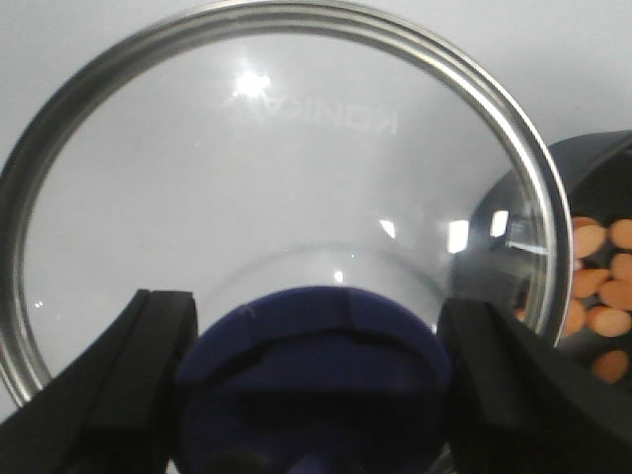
* **depth reading for the purple-blue knob at pixel (316, 366) (metres):** 0.09
* **depth reading for point (155, 451) (metres):** 0.08
* **depth reading for point (359, 238) (metres):** 0.29
* **depth reading for point (569, 269) (metres):** 0.17
* **depth reading for point (401, 185) (metres):** 0.29
* **depth reading for point (497, 419) (metres):** 0.08
* **point (451, 175) camera range (metres):** 0.29
